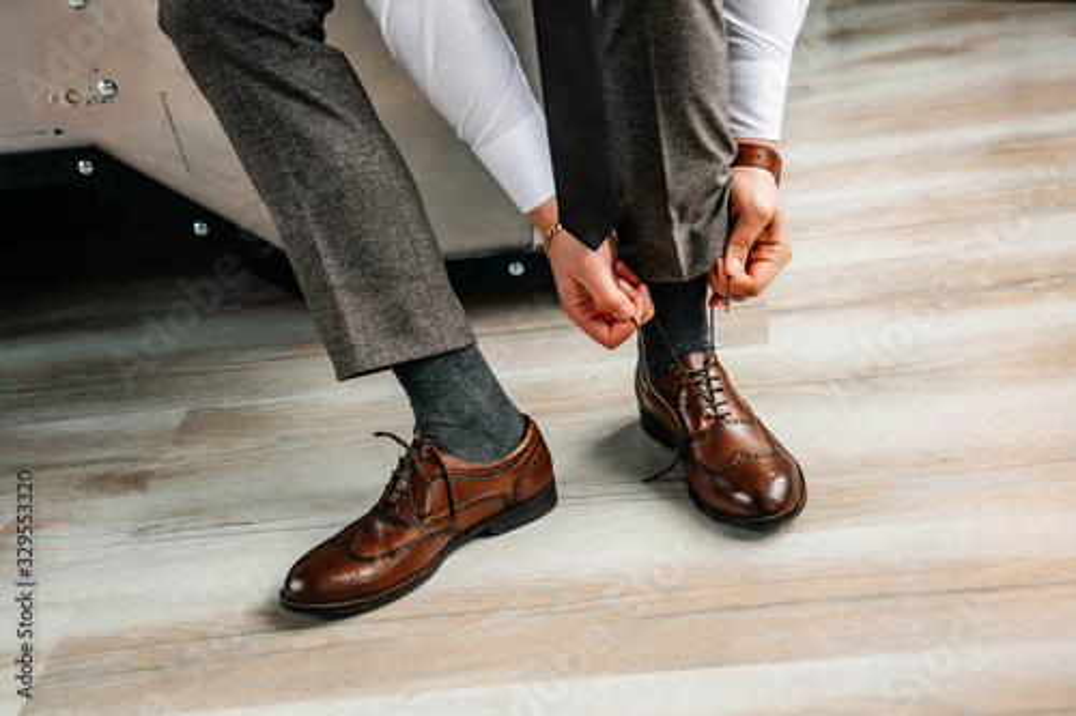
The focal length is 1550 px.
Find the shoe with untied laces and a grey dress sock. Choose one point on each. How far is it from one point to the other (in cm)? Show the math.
Shoe with untied laces: at (420, 525), depth ≈ 144.2 cm
Grey dress sock: at (461, 405), depth ≈ 145.8 cm
Offset in the image plane ≈ 11.8 cm
Depth offset = 145.8 - 144.2 = 1.6 cm
Straight-line distance = sqrt(offset in the image plane^2 + depth offset^2) = sqrt(11.8^2 + 1.6^2) = 11.9 cm
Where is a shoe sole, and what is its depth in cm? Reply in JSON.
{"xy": [435, 564], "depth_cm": 145.5}
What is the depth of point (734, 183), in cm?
147.2
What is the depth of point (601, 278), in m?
1.421
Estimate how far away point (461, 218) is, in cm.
187.4
